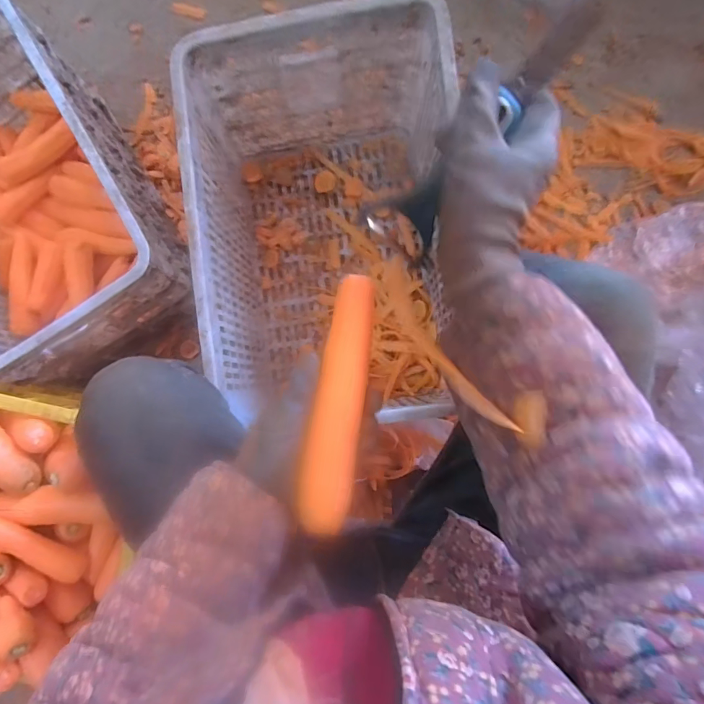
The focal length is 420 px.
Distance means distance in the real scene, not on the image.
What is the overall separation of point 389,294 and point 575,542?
605mm

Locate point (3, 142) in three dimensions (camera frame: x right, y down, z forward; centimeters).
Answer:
(-67.5, -40.1, 81.4)

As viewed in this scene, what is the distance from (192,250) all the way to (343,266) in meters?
0.332

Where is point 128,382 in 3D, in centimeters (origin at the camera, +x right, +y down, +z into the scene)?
(-21.8, 3.1, 39.6)

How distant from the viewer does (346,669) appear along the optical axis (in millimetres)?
216

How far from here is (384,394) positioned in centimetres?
73.1

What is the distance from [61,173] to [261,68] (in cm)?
44.0

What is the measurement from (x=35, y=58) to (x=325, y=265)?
51.1 centimetres

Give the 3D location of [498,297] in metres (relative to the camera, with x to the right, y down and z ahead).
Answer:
(0.090, -0.032, 0.272)

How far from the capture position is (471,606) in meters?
0.303

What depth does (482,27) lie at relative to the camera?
91.2cm

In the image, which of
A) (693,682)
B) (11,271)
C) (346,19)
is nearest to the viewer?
(693,682)

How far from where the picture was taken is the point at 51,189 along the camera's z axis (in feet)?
2.561

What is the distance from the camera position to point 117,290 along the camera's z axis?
56.6 centimetres

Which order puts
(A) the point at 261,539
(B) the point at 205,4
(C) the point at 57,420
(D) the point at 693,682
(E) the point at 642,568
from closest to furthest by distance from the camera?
1. (D) the point at 693,682
2. (E) the point at 642,568
3. (A) the point at 261,539
4. (C) the point at 57,420
5. (B) the point at 205,4

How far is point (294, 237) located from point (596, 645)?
2.557 ft

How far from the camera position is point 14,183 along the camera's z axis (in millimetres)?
742

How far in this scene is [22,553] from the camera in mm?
499

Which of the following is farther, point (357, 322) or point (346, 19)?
point (346, 19)

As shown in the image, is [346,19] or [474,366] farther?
[346,19]

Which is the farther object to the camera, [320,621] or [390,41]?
[390,41]

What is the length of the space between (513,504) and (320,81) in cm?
68.2

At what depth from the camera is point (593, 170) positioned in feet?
2.805
